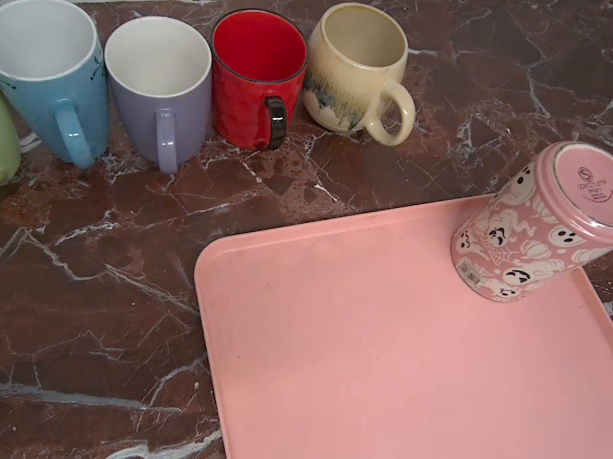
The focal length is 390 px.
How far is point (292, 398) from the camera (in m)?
0.311
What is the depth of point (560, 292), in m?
0.387
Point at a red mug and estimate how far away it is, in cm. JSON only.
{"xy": [260, 50], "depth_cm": 38.1}
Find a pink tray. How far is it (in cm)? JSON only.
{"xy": [386, 382], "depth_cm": 32.7}
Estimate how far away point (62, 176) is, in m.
0.362
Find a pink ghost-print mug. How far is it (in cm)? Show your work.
Position in the image: (566, 210)
Edges: (518, 173), (570, 269)
Span in the image = √((570 − 518)² + (269 − 173)²) = 109 px
True span ≈ 8.0 cm
Distance = focal length × true span / span in the image = 390 × 8.0 / 109 = 28.6 cm
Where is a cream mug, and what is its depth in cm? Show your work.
Position in the image: (359, 43)
Edges: (308, 66), (401, 78)
Span in the image = √((401 − 308)² + (78 − 66)²) = 94 px
True span ≈ 8.8 cm
Distance = focal length × true span / span in the image = 390 × 8.8 / 94 = 36.5 cm
